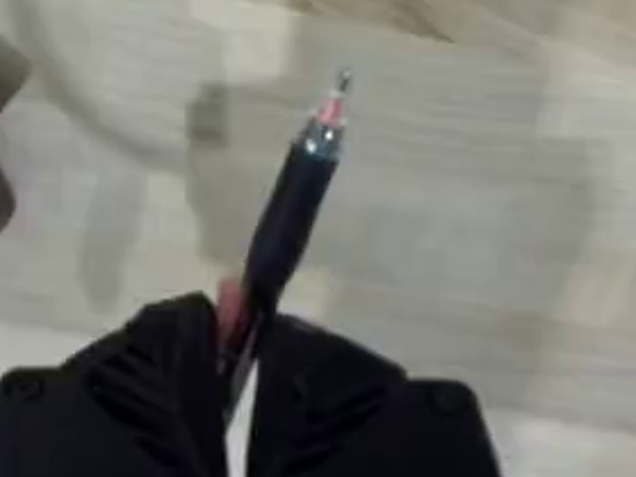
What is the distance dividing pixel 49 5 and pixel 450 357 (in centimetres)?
19.5

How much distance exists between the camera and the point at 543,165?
0.295 metres

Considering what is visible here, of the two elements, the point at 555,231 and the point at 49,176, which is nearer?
the point at 49,176

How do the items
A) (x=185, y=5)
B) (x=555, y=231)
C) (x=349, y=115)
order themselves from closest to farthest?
(x=185, y=5) < (x=349, y=115) < (x=555, y=231)

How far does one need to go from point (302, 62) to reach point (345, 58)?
14 millimetres

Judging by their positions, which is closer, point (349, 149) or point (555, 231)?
point (349, 149)

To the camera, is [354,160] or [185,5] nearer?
[185,5]

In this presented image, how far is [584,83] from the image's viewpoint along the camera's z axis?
0.926 feet

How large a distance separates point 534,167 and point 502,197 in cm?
1.4

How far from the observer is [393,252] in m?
0.306

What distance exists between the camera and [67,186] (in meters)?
0.284

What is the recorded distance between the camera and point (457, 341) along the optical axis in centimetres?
32.7

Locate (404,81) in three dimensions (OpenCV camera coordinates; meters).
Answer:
(0.027, -0.051, 0.277)

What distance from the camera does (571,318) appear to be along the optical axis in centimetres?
32.5

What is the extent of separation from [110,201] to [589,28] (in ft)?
0.545

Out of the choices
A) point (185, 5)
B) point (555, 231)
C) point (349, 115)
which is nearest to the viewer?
point (185, 5)

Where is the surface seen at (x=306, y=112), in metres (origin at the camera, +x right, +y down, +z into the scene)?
(-0.004, -0.041, 0.279)

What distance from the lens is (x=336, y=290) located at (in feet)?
1.025

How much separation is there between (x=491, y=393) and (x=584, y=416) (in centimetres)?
4.1

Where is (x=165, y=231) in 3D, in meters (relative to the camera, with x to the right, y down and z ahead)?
(-0.055, -0.002, 0.295)

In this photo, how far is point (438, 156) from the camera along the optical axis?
290 millimetres

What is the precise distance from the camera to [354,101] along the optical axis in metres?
0.279
